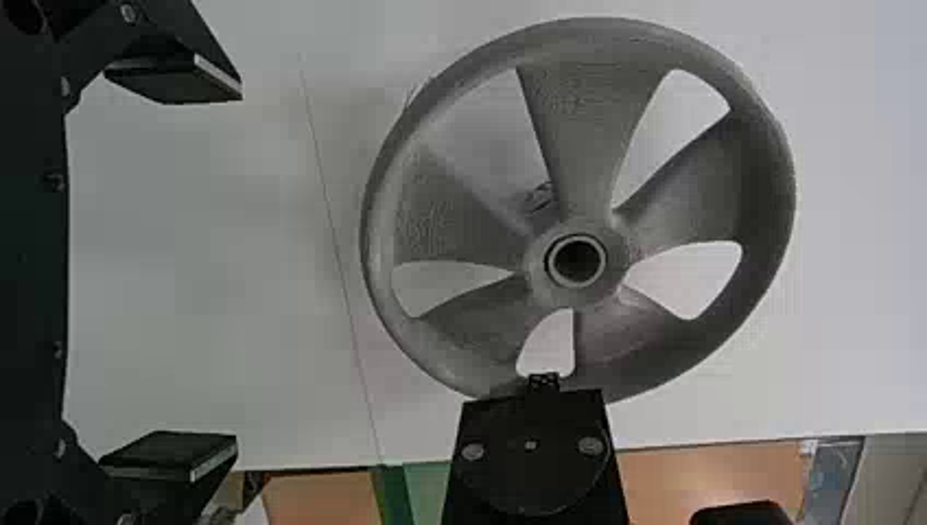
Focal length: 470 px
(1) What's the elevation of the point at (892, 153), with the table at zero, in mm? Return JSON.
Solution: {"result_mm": 0}
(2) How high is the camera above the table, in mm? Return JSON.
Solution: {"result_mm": 401}
